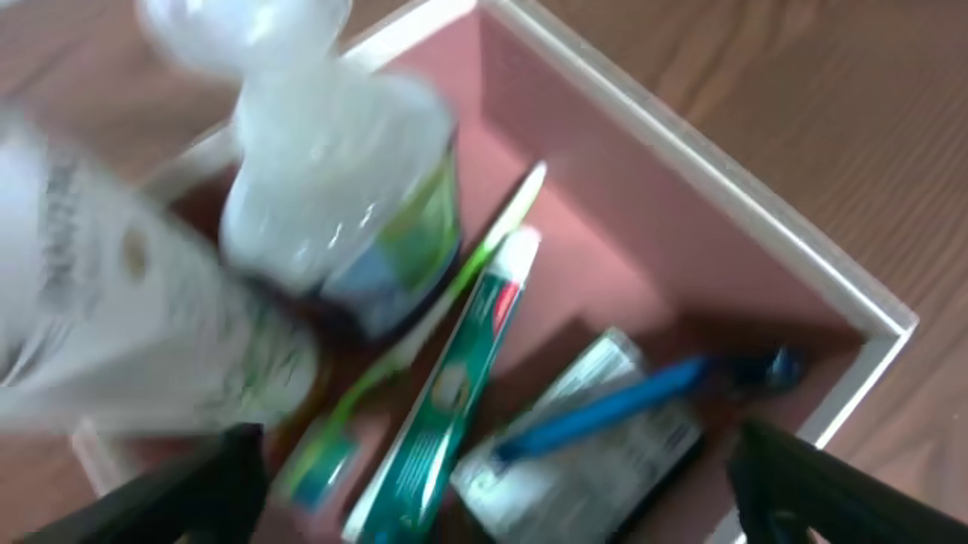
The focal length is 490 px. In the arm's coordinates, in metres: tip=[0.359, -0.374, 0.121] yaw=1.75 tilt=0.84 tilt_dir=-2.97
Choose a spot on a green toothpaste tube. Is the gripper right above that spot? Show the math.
Green toothpaste tube: at (395, 513)
Going straight down, the gripper lands at: (481, 457)
Gap right in the image ≈ -0.033 m
Gap up in the image ≈ -0.020 m
Image right, in the arm's axes = (cos(yaw), sin(yaw)) = (cos(1.75), sin(1.75)) = (-0.178, 0.984)
Image up, in the arm's axes = (-sin(yaw), cos(yaw)) = (-0.984, -0.178)
Move = gap right × image right + gap up × image up = -0.033 × (-0.178, 0.984) + (-0.020) × (-0.984, -0.178) = (0.026, -0.029) m
Target = tip + move = (0.359, -0.374) + (0.026, -0.029) = (0.385, -0.403) m
Distance to move = √(0.026² + (-0.029)²) = 0.039 m
Lined up (within 0.02 m)? 0.039 ≥ 0.02, so no
